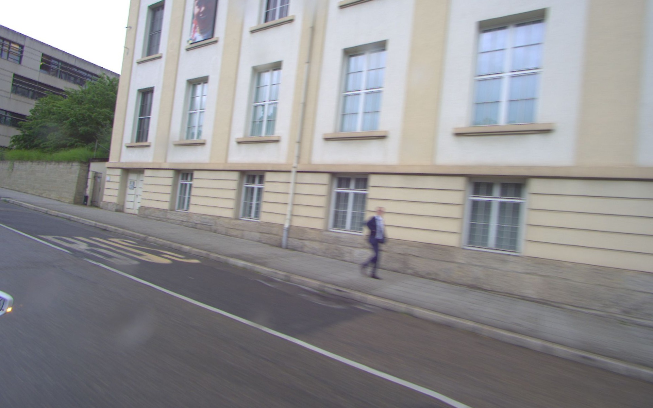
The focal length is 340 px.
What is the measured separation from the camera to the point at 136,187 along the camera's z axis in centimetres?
1886

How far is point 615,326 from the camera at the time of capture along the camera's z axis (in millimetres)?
6876

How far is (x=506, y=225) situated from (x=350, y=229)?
479 cm

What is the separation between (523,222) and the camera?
29.1 feet

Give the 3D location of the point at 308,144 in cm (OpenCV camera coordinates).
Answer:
(-70, -243, 1238)

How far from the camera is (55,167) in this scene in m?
22.7

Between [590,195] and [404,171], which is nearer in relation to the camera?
[590,195]

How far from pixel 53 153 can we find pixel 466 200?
109 ft

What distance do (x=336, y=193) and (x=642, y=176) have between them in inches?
318

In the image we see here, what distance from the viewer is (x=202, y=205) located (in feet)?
49.8

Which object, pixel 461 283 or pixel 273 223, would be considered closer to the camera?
pixel 461 283

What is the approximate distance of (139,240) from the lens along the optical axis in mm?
11087

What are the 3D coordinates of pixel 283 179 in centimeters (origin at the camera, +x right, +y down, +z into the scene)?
(-170, -124, 1283)

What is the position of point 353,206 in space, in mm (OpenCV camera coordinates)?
(887, -209, 11694)

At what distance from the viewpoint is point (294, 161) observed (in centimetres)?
1264

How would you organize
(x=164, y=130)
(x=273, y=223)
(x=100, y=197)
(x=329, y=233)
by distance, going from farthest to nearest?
(x=100, y=197) > (x=164, y=130) > (x=273, y=223) > (x=329, y=233)

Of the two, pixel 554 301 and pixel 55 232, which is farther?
pixel 55 232

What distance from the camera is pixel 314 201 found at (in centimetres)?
1203

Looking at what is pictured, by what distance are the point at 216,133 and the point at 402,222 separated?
9.59m

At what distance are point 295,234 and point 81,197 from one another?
16869mm

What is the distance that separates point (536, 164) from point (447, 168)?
2187mm

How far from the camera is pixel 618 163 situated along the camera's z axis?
7758mm

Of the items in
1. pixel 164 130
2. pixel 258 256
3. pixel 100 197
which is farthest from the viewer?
pixel 100 197
